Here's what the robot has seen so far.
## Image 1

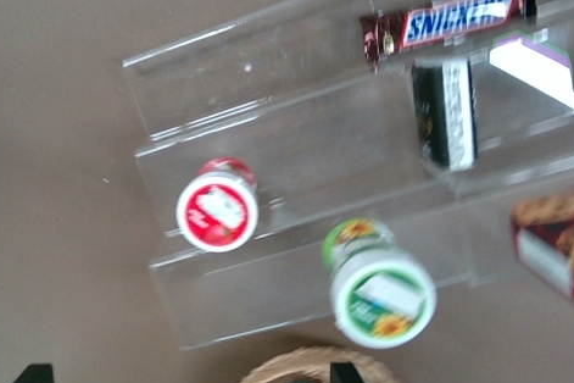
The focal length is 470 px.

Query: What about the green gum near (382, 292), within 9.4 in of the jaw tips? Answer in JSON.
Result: {"answer": true}
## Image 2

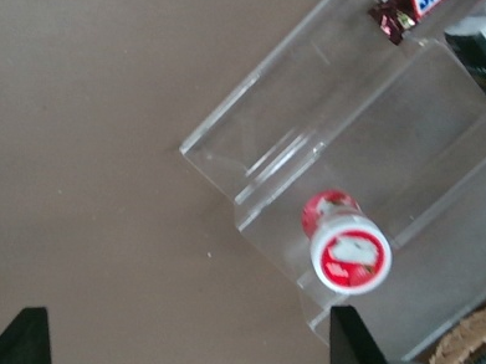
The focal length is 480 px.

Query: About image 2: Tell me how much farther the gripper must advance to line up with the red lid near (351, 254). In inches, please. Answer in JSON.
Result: {"answer_in": 7.1}
